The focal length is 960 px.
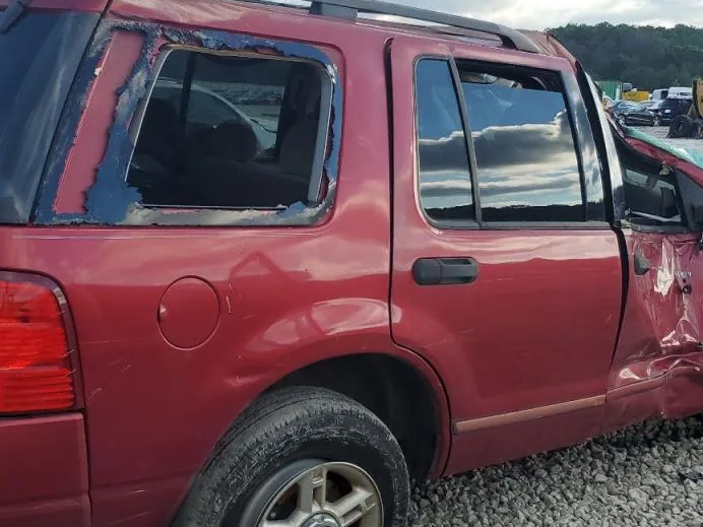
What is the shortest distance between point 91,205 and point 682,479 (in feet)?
9.25

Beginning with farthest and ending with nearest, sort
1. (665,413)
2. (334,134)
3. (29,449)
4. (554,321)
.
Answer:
(665,413), (554,321), (334,134), (29,449)

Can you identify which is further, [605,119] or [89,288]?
[605,119]

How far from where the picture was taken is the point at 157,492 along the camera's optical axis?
2.35m

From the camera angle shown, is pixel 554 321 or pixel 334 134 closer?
pixel 334 134

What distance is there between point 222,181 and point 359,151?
0.42 metres

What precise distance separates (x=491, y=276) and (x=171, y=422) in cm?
111

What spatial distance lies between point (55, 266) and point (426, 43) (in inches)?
53.7

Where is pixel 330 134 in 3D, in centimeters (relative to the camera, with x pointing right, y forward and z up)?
(-6, 264, 35)

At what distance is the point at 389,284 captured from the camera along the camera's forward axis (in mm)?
2671

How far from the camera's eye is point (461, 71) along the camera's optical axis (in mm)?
3007

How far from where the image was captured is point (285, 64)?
2.60 m

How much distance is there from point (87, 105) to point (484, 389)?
1.50 metres

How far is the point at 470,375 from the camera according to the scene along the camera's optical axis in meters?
2.93

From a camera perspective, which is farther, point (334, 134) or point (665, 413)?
point (665, 413)

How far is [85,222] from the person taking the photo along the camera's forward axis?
85.2 inches

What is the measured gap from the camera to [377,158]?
2694 mm

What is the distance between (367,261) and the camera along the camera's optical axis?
8.61ft

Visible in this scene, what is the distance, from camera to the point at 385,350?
8.78 feet

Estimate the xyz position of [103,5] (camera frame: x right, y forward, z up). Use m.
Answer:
(-0.59, 2.27, 0.61)

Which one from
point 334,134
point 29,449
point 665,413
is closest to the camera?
point 29,449

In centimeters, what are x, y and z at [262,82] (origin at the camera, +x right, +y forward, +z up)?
(-24, 259, 49)

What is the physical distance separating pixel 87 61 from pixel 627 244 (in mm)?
1972
